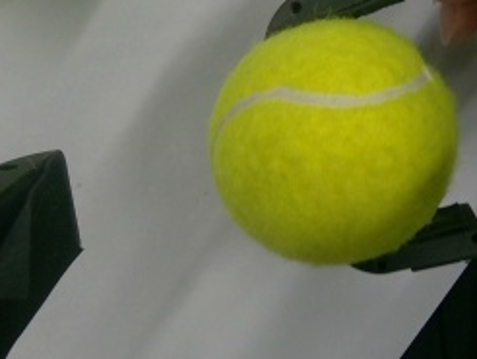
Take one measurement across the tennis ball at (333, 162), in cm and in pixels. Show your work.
Real span: about 5.2 cm
Endpoints: (333, 20), (333, 262)
Span in the image = 262 - 20 = 242 px
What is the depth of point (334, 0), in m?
0.112
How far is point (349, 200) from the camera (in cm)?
7.9
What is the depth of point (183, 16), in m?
0.178
